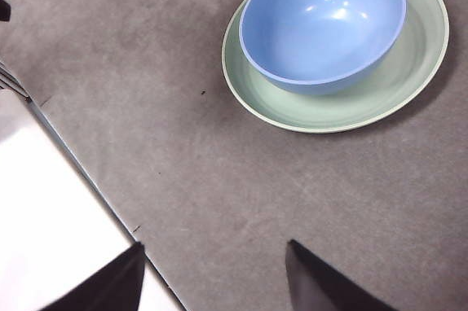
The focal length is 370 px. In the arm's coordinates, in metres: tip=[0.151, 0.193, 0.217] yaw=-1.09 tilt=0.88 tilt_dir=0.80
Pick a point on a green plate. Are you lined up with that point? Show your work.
Green plate: pixel (414, 59)
Spot straight below the gripper: (300, 305)
Error right in the image: about 0.121 m
Error up in the image: about 0.201 m
Image right, in the arm's axes = (cos(yaw), sin(yaw)) = (cos(-1.09), sin(-1.09)) = (0.462, -0.887)
Image up, in the arm's axes = (-sin(yaw), cos(yaw)) = (0.887, 0.462)
Move = error right * image right + error up * image up = 0.121 * (0.462, -0.887) + 0.201 * (0.887, 0.462) = (0.234, -0.014) m
Goal = tip + move = (0.151, 0.193) + (0.234, -0.014) = (0.385, 0.179) m
Distance to move = sqrt(0.234^2 + (-0.014)^2) = 0.234 m
Lined up (within 0.02 m)? 0.234 >= 0.02, so no
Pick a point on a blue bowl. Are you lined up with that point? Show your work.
Blue bowl: pixel (318, 29)
Spot straight below the gripper: (300, 305)
Error right in the image: about 0.045 m
Error up in the image: about 0.253 m
Image right, in the arm's axes = (cos(yaw), sin(yaw)) = (cos(-1.09), sin(-1.09)) = (0.462, -0.887)
Image up, in the arm's axes = (-sin(yaw), cos(yaw)) = (0.887, 0.462)
Move = error right * image right + error up * image up = 0.045 * (0.462, -0.887) + 0.253 * (0.887, 0.462) = (0.245, 0.077) m
Goal = tip + move = (0.151, 0.193) + (0.245, 0.077) = (0.396, 0.270) m
Distance to move = sqrt(0.245^2 + 0.077^2) = 0.257 m
Lined up (within 0.02 m)? 0.257 >= 0.02, so no
